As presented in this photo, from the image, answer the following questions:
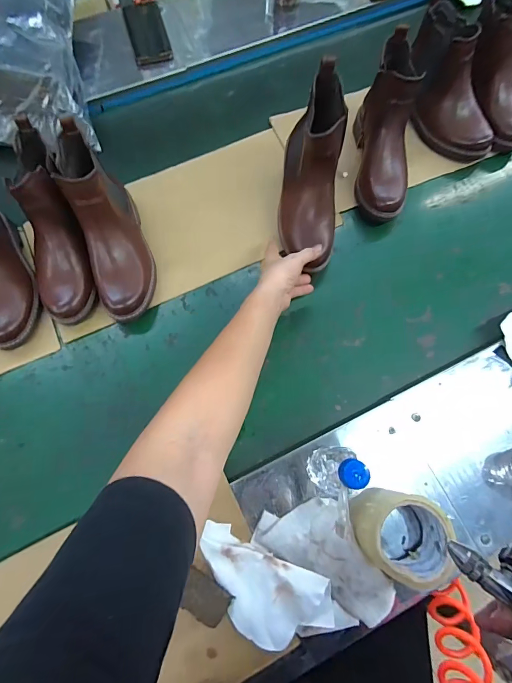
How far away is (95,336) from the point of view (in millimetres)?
568

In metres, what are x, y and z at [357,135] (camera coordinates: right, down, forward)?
(0.199, -0.402, 0.687)

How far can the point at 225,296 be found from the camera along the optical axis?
596 millimetres

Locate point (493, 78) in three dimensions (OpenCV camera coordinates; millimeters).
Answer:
(445, -493, 661)

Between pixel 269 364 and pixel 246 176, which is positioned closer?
pixel 269 364

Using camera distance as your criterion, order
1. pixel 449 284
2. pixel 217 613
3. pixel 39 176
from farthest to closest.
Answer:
1. pixel 449 284
2. pixel 39 176
3. pixel 217 613

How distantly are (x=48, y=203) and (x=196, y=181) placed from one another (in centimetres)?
25.2

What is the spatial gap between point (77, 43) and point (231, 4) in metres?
0.938

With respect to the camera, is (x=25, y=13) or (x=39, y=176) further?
(x=25, y=13)

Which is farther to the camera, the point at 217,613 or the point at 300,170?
the point at 300,170

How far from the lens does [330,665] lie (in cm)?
48.6

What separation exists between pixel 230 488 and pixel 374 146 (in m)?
0.602

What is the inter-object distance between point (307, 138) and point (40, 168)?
14.55 inches

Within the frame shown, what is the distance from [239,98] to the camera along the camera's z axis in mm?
742

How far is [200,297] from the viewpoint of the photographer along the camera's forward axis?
0.590 metres

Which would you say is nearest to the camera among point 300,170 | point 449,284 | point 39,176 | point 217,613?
point 217,613

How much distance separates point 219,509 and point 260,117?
78.2cm

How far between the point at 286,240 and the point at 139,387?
13.37 inches

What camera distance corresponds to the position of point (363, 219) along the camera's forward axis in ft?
2.105

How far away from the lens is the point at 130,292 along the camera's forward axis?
55.5 centimetres

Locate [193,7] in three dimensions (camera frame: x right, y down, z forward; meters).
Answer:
(-0.235, -1.247, 1.316)

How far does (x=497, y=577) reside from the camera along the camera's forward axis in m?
0.231

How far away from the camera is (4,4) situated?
1.923 feet
